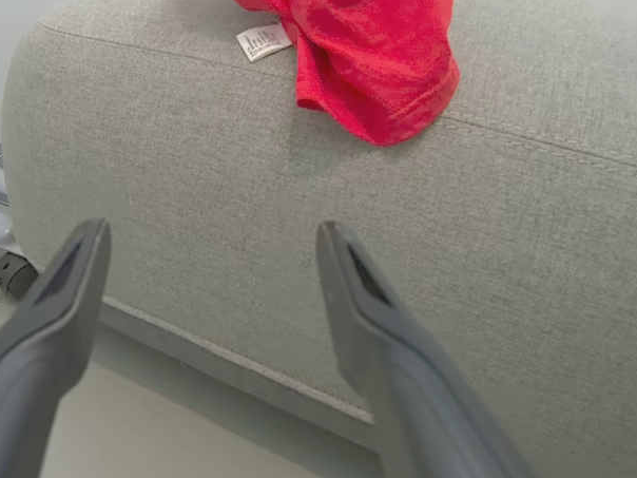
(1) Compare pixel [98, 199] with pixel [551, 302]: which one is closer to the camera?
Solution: pixel [551, 302]
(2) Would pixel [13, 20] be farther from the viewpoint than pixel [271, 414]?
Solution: Yes.
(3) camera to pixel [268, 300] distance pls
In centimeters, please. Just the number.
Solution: 34.8
